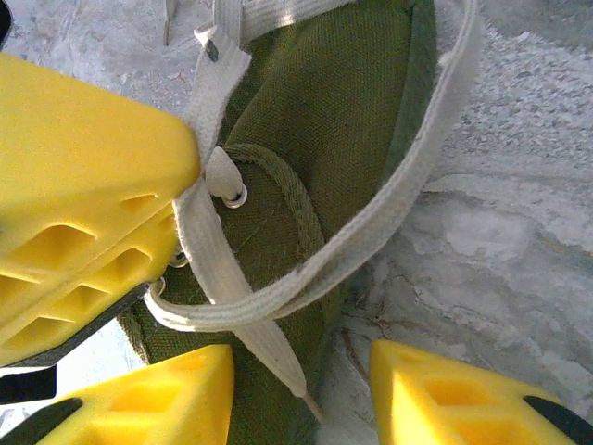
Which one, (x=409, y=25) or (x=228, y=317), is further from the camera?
(x=409, y=25)

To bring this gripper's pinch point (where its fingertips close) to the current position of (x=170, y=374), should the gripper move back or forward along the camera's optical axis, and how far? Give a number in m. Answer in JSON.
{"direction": "back", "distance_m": 0.019}

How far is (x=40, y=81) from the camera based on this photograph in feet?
0.203

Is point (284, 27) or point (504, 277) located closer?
point (504, 277)

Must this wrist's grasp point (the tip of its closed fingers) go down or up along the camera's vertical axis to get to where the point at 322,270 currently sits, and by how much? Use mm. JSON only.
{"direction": "up", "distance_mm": 25}

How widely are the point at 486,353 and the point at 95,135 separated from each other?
0.383 feet

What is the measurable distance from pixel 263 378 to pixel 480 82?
116mm

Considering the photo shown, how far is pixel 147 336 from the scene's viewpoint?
9.7 cm

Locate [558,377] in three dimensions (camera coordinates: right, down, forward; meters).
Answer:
(0.071, 0.042, 0.097)

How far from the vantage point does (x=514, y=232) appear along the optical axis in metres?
0.109

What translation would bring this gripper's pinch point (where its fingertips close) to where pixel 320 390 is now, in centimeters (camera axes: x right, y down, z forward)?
(0.8, 3.1, 4.9)

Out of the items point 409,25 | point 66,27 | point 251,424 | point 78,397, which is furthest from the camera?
point 66,27

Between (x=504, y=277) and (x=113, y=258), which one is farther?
(x=504, y=277)

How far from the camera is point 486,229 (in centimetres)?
11.3

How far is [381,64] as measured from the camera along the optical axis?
11.2cm

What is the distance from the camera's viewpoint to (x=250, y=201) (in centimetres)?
10.1

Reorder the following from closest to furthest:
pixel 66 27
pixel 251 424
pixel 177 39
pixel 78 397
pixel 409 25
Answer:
pixel 78 397
pixel 251 424
pixel 409 25
pixel 177 39
pixel 66 27

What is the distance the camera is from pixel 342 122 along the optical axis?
0.347 feet

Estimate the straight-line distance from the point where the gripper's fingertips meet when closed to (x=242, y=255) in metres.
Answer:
0.031

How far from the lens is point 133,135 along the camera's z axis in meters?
0.068

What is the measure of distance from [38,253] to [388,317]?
10.6cm

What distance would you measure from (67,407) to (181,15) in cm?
27.1

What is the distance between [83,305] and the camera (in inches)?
3.29

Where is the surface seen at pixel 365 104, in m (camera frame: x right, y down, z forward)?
(0.020, -0.035, 0.107)

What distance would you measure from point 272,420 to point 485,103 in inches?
4.67

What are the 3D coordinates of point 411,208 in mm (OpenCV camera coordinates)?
(41, -5, 130)

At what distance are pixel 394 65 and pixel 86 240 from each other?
0.321 feet
